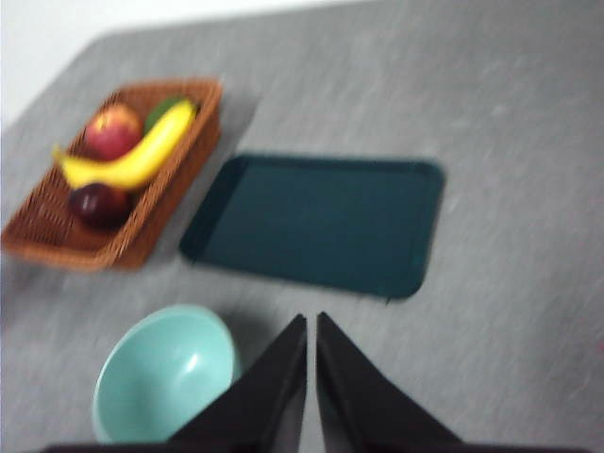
- How should the TCP move vertically in its camera image, up or down, to point straight at the teal ceramic bowl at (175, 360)? Tell me briefly.
- Looks like down.
- whats the distance gripper tips -> the dark green tray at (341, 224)
I need it in cm. A rough figure will do. Tell me briefly.
- Roughly 31 centimeters.
- What forward advance puts the fingertips level with the teal ceramic bowl in cm? A rough figure will do. Tell me briefly.
- It's 21 centimeters.
- Relative to the gripper, how far over to the left or right is the teal ceramic bowl in cm? A rough figure will do. Reply in plain English.
- Roughly 12 centimeters to the left for the teal ceramic bowl.
